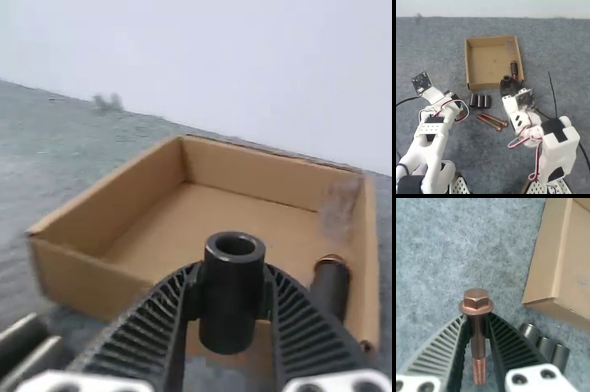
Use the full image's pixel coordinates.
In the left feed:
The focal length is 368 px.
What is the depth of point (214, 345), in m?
0.122
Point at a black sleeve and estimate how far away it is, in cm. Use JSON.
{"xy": [230, 297], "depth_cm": 11.3}
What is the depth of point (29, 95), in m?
0.516
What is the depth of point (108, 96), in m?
0.480
